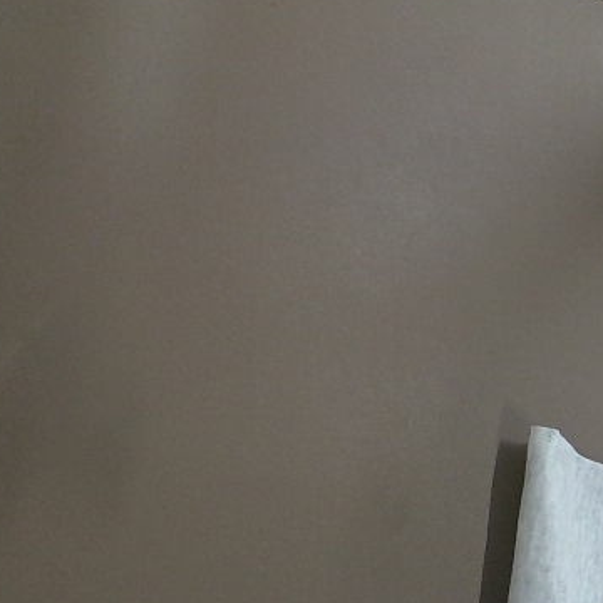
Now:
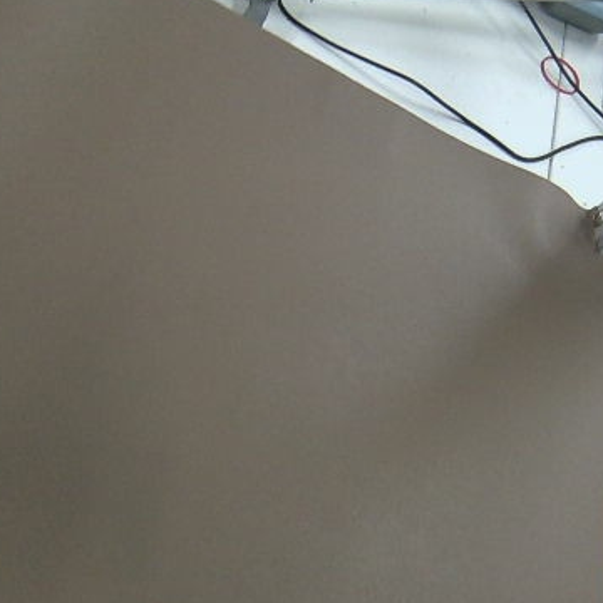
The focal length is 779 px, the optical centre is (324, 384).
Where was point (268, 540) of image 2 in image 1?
[447, 367]
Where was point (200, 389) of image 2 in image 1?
[380, 235]
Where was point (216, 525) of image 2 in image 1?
[406, 355]
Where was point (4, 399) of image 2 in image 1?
[226, 246]
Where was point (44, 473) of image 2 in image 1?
[268, 310]
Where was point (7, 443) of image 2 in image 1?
[235, 284]
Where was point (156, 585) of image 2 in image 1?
[366, 405]
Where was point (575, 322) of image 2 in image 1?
out of view
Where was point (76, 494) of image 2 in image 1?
[295, 329]
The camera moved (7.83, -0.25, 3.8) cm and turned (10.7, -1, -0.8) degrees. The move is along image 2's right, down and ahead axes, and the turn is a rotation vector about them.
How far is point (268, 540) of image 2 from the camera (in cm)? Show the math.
In image 1: (447, 367)
Lens distortion: small
Without the rotation = (447, 367) rotated by (-10.7, 1, 0.8) degrees = (462, 516)
Disparity in x = 462 − 268 = 194 px
Pixels from centre = 462 − 324 = 138 px
Depth = (focal length × move right − pixels from centre × move ahead) ÷ disparity = (779 × 7.83 − 138 × 3.8) ÷ 194 = (6099.57 − 524.4) ÷ 194 = 5575.17 ÷ 194 = 28.7 cm
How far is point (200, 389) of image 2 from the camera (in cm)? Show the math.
In image 1: (380, 235)
Lens distortion: small
Without the rotation = (380, 235) rotated by (-10.7, 1, 0.8) degrees = (394, 383)
Disparity in x = 394 − 200 = 194 px
Pixels from centre = 394 − 324 = 70 px
Depth = (focal length × move right − pixels from centre × move ahead) ÷ disparity = (779 × 7.83 − 70 × 3.8) ÷ 194 = (6099.57 − 266) ÷ 194 = 5833.57 ÷ 194 = 30.1 cm
